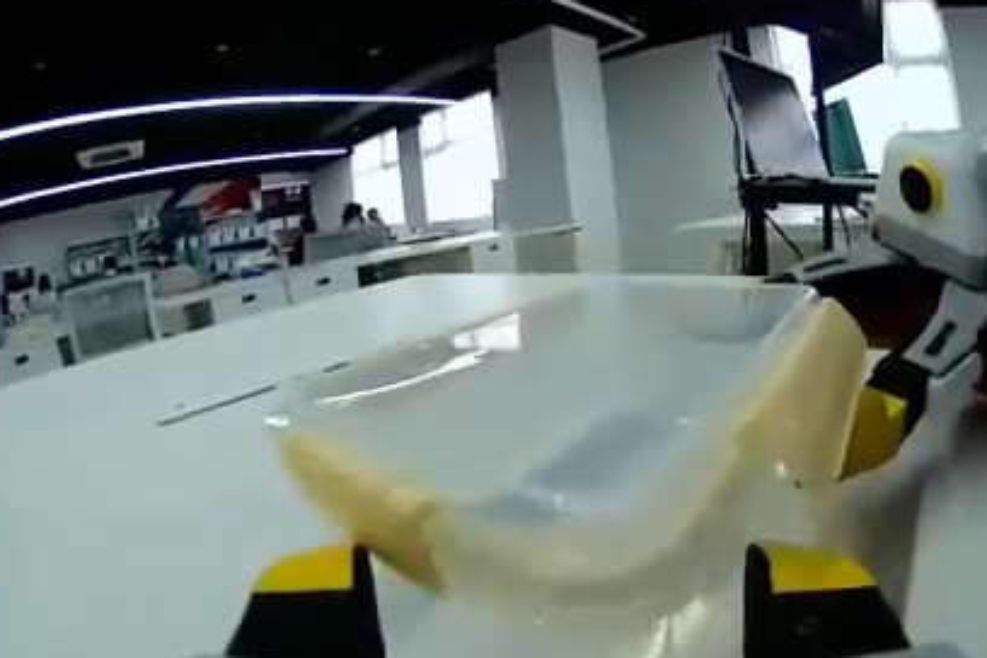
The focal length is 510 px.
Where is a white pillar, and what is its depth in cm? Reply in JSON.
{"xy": [560, 180], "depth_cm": 431.8}
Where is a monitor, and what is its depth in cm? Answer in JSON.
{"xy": [770, 110], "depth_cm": 86.0}
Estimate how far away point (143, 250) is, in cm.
456.8
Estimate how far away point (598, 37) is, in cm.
472.6
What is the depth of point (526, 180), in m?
4.518
